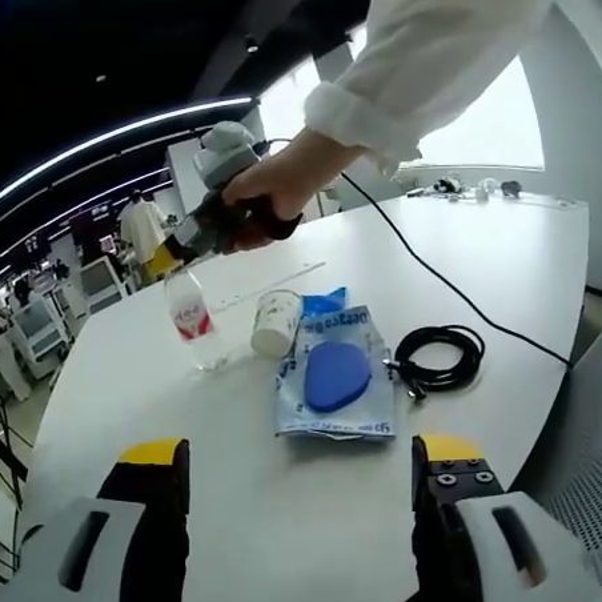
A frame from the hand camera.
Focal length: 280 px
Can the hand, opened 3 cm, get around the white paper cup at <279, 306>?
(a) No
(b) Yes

(a)

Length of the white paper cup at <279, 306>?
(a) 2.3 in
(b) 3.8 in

(b)

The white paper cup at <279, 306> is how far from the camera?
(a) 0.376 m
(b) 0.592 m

(a)

